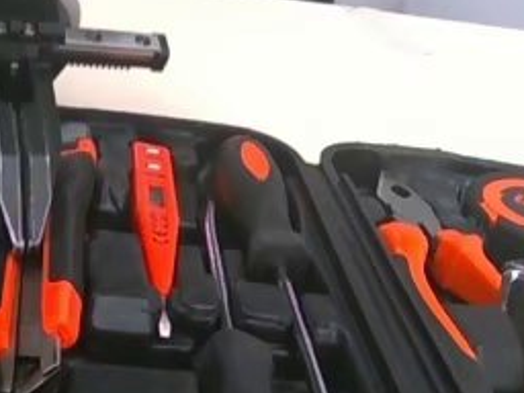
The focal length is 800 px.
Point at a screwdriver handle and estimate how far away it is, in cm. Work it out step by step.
Location: (248, 181)
Edges: (232, 218), (286, 200)
Span in the image = sqrt((286 - 232)^2 + (218 - 200)^2) = 57 px
Real span ≈ 2.3 cm
Depth = focal length * real span / span in the image = 800 * 2.3 / 57 = 32.3 cm
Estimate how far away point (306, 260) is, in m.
0.298
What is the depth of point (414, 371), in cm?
24.8
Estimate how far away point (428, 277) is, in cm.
32.7
